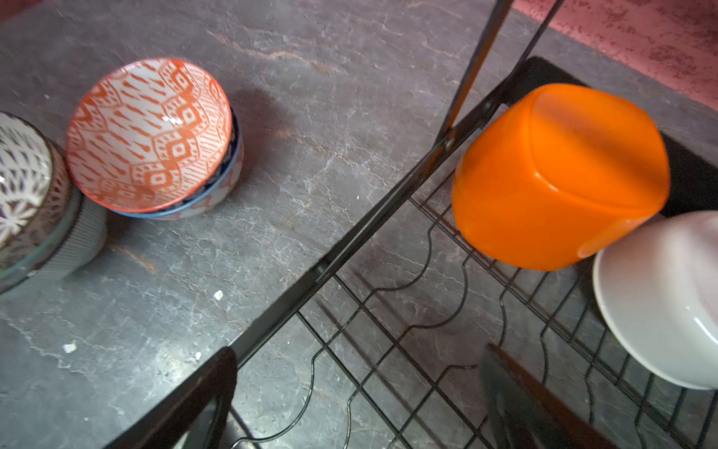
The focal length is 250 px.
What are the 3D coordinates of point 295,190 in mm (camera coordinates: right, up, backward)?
(-58, 26, -249)

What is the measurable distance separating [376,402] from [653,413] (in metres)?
0.207

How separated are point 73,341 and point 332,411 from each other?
8.34 inches

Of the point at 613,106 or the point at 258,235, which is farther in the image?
the point at 258,235

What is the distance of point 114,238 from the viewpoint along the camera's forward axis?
22.9 cm

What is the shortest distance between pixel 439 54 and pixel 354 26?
11.6 cm

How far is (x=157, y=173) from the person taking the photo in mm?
221

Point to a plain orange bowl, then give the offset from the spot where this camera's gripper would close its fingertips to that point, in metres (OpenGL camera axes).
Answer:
(559, 175), offset (0.115, 0.073, -0.046)

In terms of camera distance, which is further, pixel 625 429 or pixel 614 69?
pixel 614 69

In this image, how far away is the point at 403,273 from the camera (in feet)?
0.728

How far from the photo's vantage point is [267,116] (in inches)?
10.98

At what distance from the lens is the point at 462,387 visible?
7.60 inches

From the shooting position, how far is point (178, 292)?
214 millimetres

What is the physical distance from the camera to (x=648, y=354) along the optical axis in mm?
169

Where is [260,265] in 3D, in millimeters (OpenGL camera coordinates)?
(-83, -39, -223)

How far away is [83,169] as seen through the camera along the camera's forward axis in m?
0.178

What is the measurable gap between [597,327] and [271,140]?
1.106 feet

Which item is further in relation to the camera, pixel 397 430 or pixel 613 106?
pixel 397 430

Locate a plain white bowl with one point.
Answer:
[660,299]
